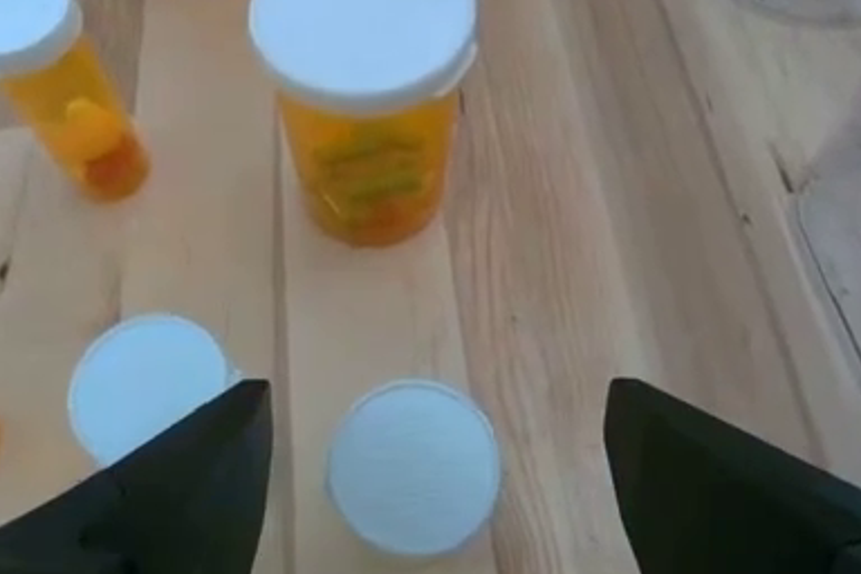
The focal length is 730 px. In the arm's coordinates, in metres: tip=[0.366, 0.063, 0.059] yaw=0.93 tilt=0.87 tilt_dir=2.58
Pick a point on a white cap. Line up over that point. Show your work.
White cap: at (411, 480)
Where the gripper would land: (422, 418)
Offset right in the picture: about -0.001 m
Offset up in the picture: about -0.010 m
Picture right, in the arm's axes = (cos(yaw), sin(yaw)) = (cos(0.93), sin(0.93)) = (0.598, 0.802)
Picture up, in the arm's axes = (-sin(yaw), cos(yaw)) = (-0.802, 0.598)
Move = offset right * picture right + offset up * picture up = -0.001 * (0.598, 0.802) + (-0.010) * (-0.802, 0.598) = (0.007, -0.007) m
New position = tip + move = (0.366, 0.063) + (0.007, -0.007) = (0.373, 0.056) m
Length of the move = sqrt(0.007^2 + (-0.007)^2) = 0.010 m
Already lined up (within 0.02 m)? 0.010 < 0.02, so yes
